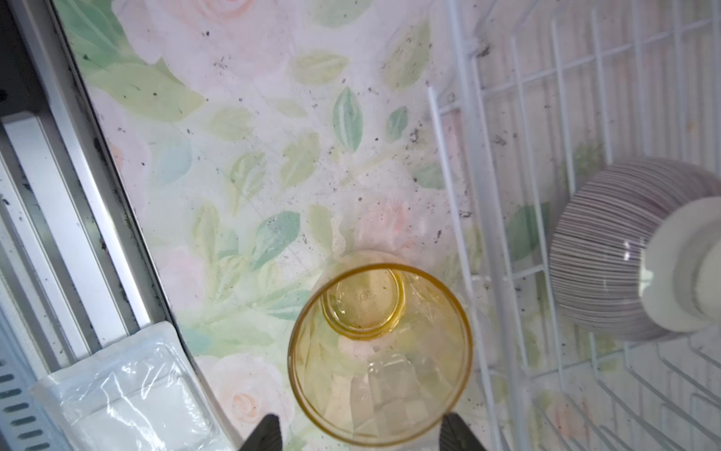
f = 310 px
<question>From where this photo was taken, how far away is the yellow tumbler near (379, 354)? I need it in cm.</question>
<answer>22.7 centimeters</answer>
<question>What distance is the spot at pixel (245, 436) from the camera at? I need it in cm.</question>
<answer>22.5 centimeters</answer>
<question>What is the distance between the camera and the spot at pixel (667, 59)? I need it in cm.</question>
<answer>22.2 centimeters</answer>
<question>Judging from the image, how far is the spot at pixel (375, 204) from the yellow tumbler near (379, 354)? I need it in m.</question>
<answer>0.107 meters</answer>
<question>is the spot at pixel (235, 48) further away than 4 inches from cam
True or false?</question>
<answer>True</answer>
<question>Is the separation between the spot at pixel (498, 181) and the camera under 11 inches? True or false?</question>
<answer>True</answer>
